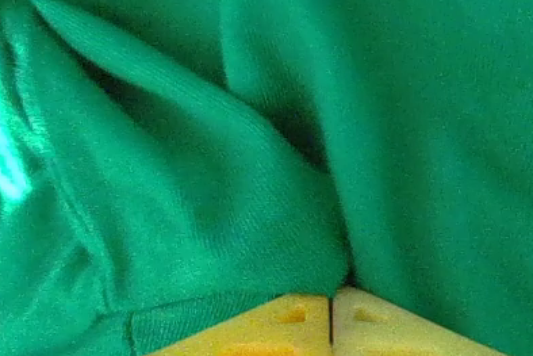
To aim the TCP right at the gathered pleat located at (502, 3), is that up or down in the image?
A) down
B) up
B) up
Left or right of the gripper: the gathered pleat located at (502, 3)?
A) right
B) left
A) right
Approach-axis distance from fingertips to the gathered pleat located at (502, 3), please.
1.4 centimeters
